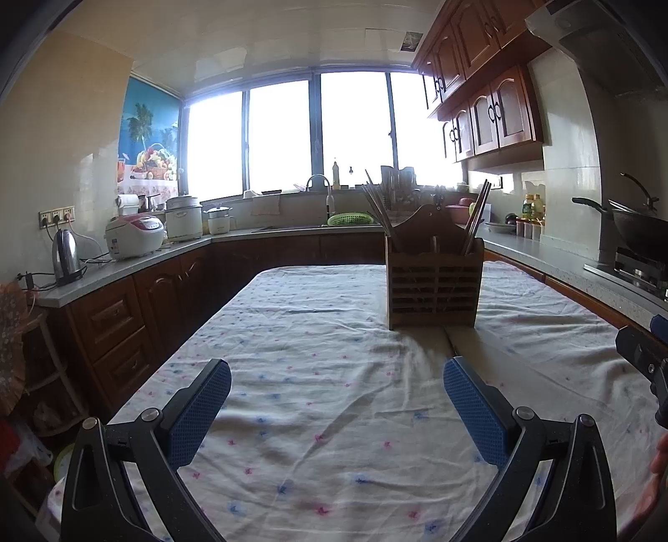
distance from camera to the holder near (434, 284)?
approximately 1.2 feet

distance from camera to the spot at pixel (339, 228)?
approximately 4.6 feet

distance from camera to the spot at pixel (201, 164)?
approximately 6.0 feet

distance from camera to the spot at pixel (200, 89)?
approximately 5.0 feet

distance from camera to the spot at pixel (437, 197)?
approximately 5.5 feet

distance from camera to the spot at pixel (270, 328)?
approximately 1.3 feet

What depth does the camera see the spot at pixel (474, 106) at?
approximately 3.7 feet

